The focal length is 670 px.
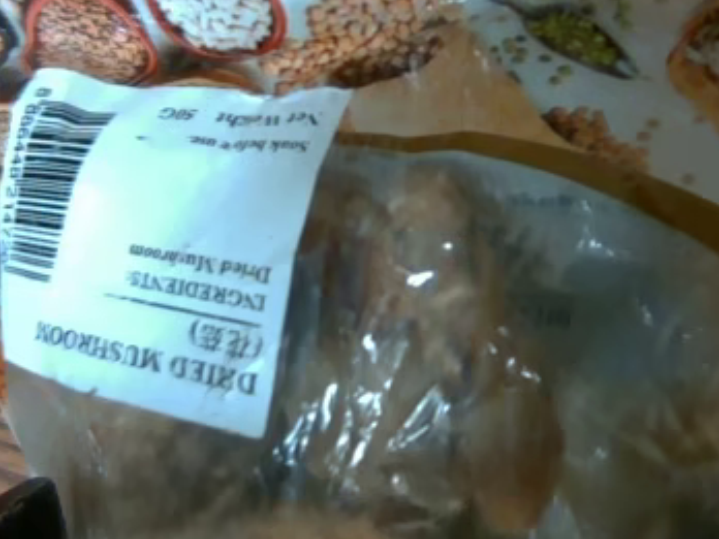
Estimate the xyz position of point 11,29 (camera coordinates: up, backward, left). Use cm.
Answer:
(3.5, -9.9, 5.1)

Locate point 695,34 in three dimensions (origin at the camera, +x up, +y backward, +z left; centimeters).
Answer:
(2.7, -7.6, -3.9)

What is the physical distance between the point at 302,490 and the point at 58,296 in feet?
0.12

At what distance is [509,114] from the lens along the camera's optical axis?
0.267ft

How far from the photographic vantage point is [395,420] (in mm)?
70

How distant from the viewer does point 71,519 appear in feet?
0.27

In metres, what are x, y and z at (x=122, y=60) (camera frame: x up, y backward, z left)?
(0.030, -0.095, 0.034)

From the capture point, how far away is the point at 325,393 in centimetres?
7.2

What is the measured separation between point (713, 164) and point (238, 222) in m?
0.06

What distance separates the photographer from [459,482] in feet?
0.23

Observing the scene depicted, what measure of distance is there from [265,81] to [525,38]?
34 millimetres

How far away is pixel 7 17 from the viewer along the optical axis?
0.10 metres

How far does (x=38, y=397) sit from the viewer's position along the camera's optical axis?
0.08 metres

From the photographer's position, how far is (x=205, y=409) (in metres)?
0.07

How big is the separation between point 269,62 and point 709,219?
59 millimetres

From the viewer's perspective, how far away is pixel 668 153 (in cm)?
7.9

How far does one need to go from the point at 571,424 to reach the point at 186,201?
0.161ft
